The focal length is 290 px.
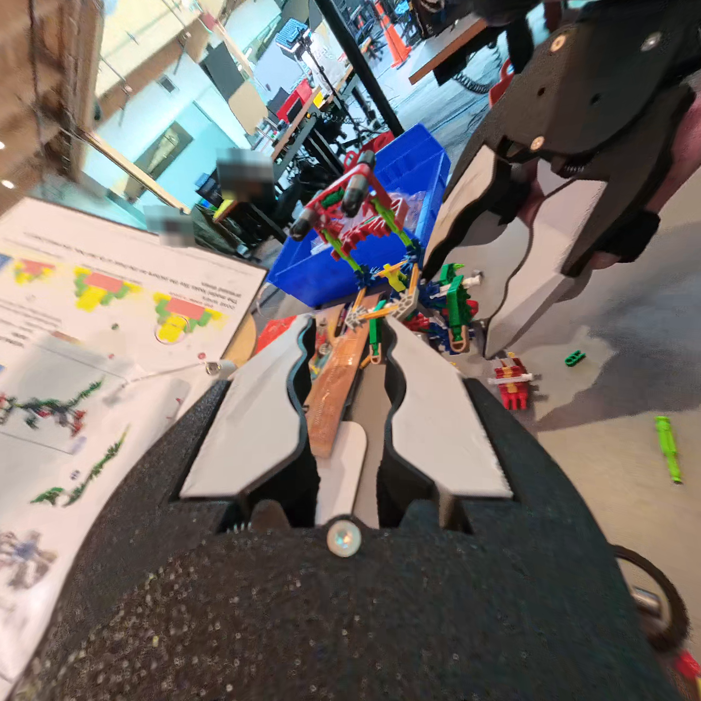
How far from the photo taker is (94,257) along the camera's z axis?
29.3 centimetres

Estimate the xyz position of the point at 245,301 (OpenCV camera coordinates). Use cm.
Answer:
(-10.2, -4.8, 28.5)

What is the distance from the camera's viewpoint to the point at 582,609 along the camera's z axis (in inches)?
1.83

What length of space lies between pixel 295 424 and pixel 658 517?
0.715ft

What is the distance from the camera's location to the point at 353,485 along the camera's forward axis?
0.996 ft

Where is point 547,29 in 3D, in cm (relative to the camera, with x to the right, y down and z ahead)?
(93.4, -152.0, 139.2)

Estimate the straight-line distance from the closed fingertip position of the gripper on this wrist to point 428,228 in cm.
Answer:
29.2

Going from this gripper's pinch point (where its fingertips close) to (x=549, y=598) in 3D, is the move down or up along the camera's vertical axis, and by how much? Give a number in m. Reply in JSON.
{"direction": "down", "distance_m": 0.053}

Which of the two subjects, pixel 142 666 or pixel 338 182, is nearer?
pixel 142 666

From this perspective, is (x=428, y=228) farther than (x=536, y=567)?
Yes

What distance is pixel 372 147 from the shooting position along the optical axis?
2426mm

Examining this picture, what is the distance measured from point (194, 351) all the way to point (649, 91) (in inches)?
12.24

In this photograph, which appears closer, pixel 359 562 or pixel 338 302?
pixel 359 562

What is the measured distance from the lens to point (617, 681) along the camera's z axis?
3.8 cm

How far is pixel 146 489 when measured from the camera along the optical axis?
0.206 ft

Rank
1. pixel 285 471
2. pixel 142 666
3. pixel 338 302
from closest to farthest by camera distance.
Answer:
pixel 142 666 → pixel 285 471 → pixel 338 302

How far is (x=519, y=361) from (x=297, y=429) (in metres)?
0.23

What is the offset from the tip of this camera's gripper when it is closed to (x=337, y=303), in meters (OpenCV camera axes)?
(-0.024, -0.070, 0.379)

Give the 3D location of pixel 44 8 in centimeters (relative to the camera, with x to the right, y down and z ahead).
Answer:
(-347.1, -387.7, 333.5)

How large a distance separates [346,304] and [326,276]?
0.06 m

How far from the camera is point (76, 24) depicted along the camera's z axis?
369.9 centimetres

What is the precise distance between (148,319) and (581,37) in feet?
1.12

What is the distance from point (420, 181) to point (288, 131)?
2135 mm

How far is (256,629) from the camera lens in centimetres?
4.1

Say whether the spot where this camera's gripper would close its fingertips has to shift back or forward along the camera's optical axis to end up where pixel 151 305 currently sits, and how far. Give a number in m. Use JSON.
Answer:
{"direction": "forward", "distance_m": 0.126}

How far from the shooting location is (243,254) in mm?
4814

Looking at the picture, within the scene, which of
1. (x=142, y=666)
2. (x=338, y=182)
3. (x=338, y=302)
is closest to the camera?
(x=142, y=666)
